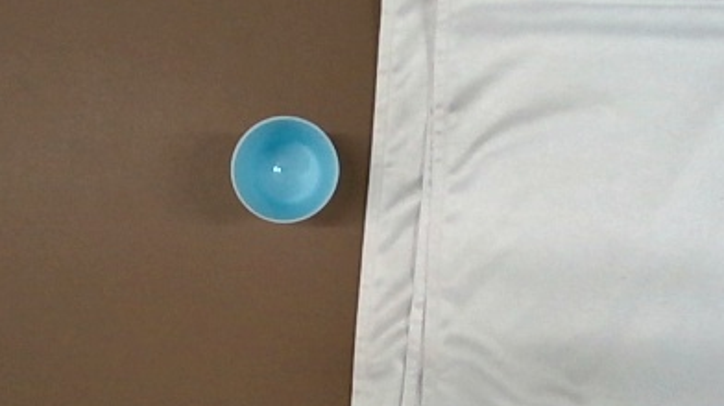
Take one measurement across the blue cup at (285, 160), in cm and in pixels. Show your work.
Actual span ~ 8.1 cm
Edge pixels: (285, 117), (285, 222)
Span in the image = 222 - 117 = 105 px
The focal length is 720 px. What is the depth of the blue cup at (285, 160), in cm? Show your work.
Distance = focal length * actual span / span in the image = 720 * 8.1 / 105 = 55.5 cm
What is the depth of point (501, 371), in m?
0.59
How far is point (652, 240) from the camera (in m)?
0.58
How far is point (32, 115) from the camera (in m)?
0.60
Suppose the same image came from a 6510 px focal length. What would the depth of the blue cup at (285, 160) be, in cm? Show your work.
Distance = focal length * actual span / span in the image = 6510 * 8.1 / 105 = 502.2 cm
